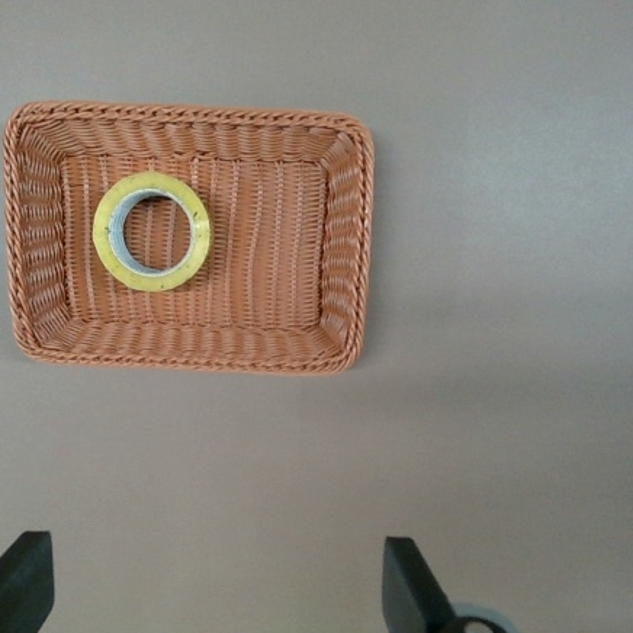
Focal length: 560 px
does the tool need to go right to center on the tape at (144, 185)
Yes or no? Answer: No.
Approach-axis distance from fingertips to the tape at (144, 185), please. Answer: 380 millimeters.
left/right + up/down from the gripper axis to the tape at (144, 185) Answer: Left by 93 millimeters, up by 189 millimeters.
